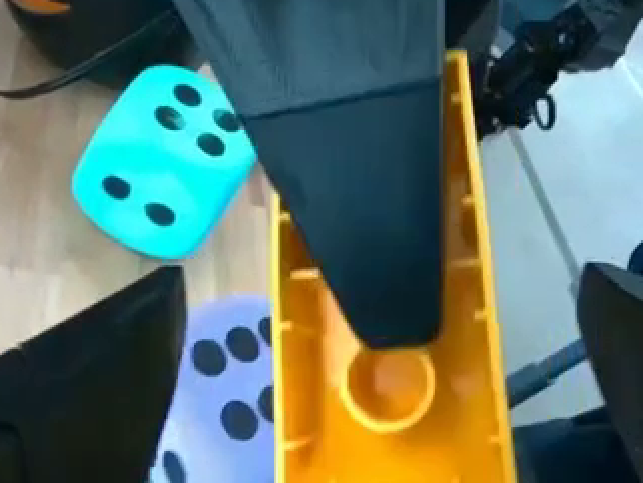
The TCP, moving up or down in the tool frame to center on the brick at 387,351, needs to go 0.1 centimeters down.
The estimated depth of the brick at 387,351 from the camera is 9.5 centimeters.
